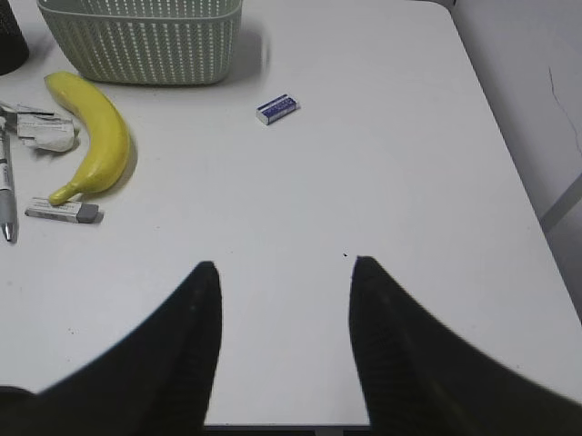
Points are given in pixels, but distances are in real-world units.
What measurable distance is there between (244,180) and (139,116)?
0.464 feet

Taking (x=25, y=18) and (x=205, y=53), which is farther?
(x=25, y=18)

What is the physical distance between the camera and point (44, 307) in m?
0.340

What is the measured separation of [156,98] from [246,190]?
0.164 meters

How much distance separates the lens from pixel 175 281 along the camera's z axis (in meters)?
0.359

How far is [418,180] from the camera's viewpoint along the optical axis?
44.4 centimetres

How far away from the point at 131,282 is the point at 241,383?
119mm

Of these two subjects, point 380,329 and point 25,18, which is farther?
point 25,18

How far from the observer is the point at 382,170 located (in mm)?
449

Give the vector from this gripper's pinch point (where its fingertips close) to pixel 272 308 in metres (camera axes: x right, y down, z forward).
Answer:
(-0.015, 0.059, 0.229)

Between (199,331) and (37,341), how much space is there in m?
0.293

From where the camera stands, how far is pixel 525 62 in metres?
0.530

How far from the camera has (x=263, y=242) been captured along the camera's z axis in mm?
387

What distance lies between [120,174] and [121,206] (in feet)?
0.119

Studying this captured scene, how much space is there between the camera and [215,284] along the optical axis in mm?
106

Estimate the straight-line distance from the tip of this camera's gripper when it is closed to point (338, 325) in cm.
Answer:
23.9

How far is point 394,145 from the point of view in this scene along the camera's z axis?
47.3 centimetres

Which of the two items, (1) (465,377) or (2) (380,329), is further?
(2) (380,329)

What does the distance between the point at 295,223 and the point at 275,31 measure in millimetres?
312

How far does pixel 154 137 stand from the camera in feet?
1.495

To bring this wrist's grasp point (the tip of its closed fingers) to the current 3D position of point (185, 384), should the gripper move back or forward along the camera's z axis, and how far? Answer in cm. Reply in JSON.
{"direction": "back", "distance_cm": 3.9}

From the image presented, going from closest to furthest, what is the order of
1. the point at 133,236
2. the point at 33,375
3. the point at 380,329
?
the point at 380,329
the point at 33,375
the point at 133,236

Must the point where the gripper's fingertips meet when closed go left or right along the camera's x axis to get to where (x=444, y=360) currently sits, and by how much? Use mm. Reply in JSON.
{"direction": "right", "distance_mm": 26}

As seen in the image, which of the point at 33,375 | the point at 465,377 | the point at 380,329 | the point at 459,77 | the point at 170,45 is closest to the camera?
the point at 465,377

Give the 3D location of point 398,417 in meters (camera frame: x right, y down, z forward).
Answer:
(0.019, 0.039, 0.080)

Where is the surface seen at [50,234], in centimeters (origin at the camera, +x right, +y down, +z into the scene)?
(-20.4, 2.9, 37.8)

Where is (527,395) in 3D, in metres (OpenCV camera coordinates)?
(0.033, 0.027, 0.063)
